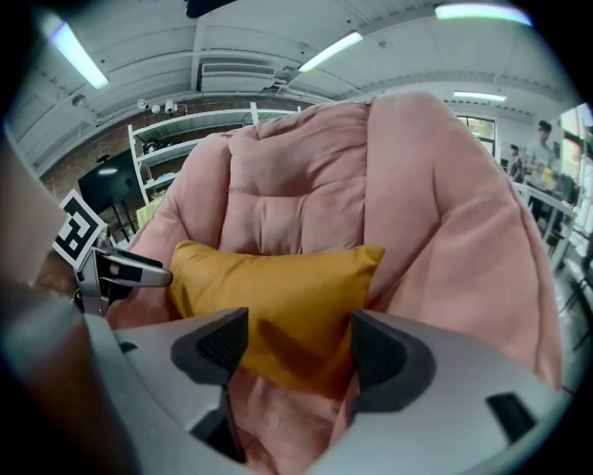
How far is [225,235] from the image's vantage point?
1.079 feet

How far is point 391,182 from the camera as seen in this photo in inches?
6.07

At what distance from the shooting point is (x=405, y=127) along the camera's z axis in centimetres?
12.9

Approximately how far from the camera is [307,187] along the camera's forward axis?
27.4 cm

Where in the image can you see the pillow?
[279,298]

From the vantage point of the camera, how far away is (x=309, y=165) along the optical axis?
0.25 m

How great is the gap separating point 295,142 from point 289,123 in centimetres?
5.6

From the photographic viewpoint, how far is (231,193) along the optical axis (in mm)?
340

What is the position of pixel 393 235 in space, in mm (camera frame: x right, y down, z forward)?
(115, -6, 152)

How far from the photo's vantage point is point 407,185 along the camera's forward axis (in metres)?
0.13

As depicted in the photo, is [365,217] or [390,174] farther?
[365,217]

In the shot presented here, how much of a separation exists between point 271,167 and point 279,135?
7.2 cm

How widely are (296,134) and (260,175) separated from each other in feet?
0.39

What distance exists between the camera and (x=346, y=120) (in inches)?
8.27

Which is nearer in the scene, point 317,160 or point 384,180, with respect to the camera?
point 384,180

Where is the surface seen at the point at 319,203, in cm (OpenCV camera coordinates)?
(3.7, -6.7, 25.3)

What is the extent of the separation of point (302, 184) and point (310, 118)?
14.0 cm

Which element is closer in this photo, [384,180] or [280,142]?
[384,180]
